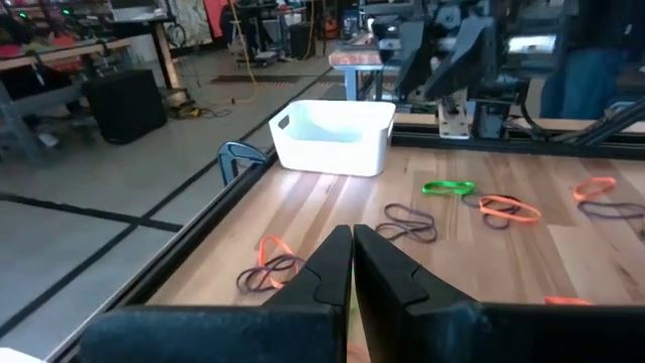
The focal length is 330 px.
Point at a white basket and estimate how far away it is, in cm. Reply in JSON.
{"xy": [357, 125], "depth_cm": 61.9}
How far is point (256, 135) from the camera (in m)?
3.05
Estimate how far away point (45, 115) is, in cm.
305.7
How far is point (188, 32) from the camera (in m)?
4.63
